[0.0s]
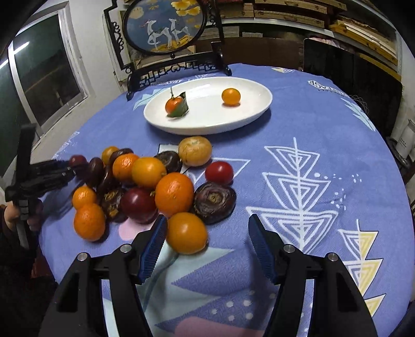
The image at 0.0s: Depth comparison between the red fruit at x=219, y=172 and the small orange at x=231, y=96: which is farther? the small orange
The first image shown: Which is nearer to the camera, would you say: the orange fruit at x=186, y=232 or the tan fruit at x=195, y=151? the orange fruit
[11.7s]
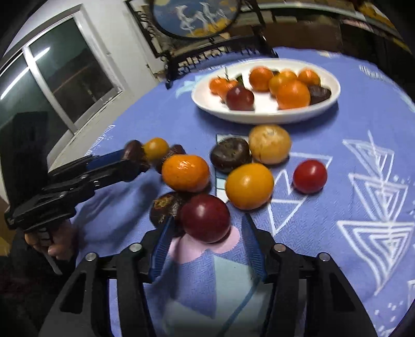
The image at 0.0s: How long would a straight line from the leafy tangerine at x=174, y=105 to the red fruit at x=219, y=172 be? about 18.3 cm
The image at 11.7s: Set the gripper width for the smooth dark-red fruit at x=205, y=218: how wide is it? about 4.0 cm
